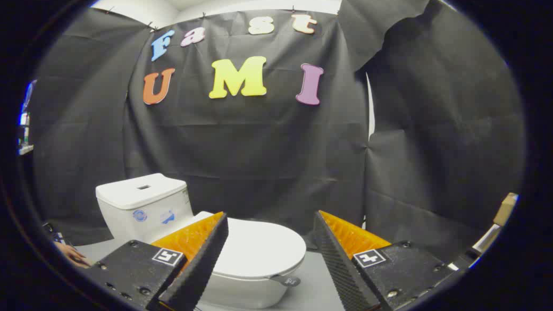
Prompt: how far the surface at column 195, row 242 from the closed toilet lid at column 260, row 252
Round it. Write numbers in words.
Response: forty-one centimetres

Prompt: What's the camera's distance to the surface at column 252, row 151? Round it. Write numbers in words.
Response: one hundred ten centimetres

Prompt: Is the closed toilet lid at column 260, row 252 less than 60 centimetres away from where the picture was taken? Reply YES or NO.
Response: YES

